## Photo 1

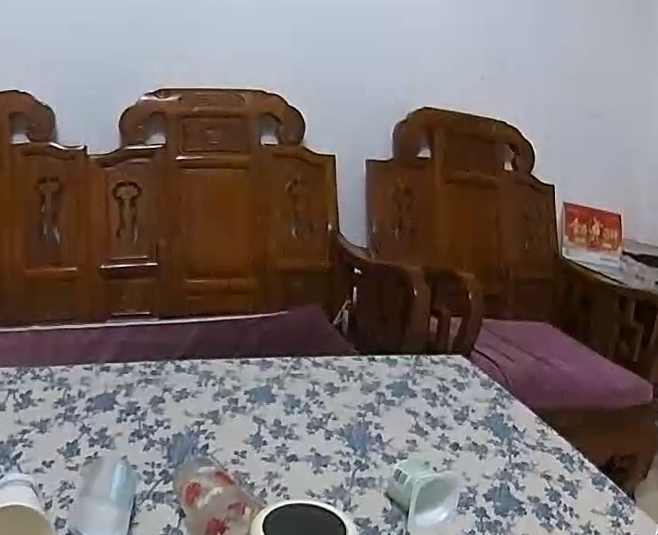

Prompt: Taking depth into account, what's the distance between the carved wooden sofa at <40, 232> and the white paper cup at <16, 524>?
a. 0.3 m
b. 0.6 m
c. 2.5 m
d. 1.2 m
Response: d

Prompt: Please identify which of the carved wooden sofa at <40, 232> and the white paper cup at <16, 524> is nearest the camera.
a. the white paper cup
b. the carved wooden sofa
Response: a

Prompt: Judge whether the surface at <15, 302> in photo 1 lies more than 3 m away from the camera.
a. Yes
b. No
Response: b

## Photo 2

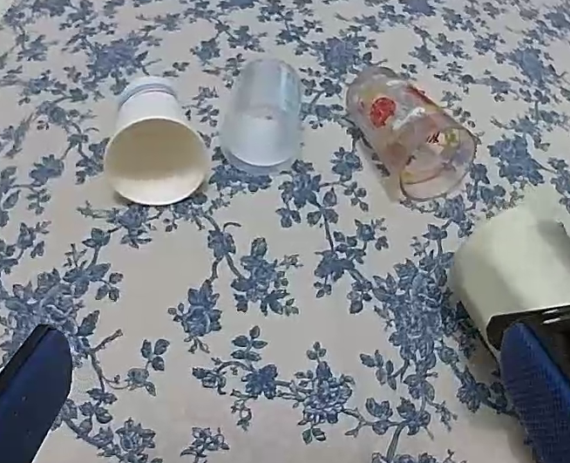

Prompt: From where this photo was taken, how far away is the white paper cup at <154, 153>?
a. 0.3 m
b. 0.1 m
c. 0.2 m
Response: a

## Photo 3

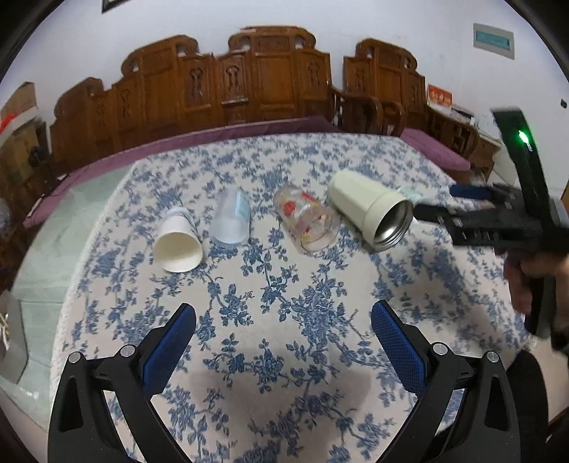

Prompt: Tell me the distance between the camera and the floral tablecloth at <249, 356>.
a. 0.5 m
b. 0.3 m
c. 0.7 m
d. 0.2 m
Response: d

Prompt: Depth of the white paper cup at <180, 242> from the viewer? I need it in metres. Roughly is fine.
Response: 0.3 m

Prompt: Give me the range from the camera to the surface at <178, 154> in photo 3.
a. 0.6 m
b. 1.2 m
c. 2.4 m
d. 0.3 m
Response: a

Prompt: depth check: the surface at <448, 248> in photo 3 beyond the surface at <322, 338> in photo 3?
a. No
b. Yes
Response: b

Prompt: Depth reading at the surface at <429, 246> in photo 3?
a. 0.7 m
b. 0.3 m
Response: b

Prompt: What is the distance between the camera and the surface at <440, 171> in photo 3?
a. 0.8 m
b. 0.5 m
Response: b

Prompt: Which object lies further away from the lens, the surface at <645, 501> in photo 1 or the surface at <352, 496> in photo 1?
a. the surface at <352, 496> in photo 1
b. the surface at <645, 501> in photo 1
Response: b

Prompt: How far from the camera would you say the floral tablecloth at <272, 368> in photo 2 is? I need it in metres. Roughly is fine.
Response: 0.3 m

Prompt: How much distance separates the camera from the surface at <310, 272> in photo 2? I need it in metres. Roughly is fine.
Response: 0.3 m

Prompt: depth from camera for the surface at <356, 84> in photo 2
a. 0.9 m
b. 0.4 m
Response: b

